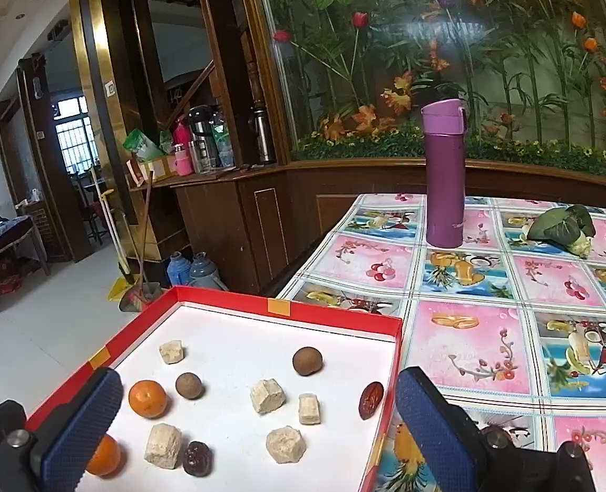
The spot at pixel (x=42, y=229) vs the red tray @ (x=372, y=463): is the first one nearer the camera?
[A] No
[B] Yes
A
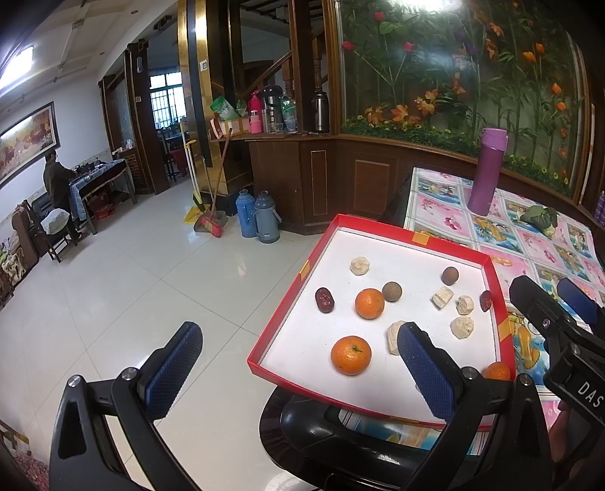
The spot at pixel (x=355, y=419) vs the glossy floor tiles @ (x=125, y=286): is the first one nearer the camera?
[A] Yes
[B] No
A
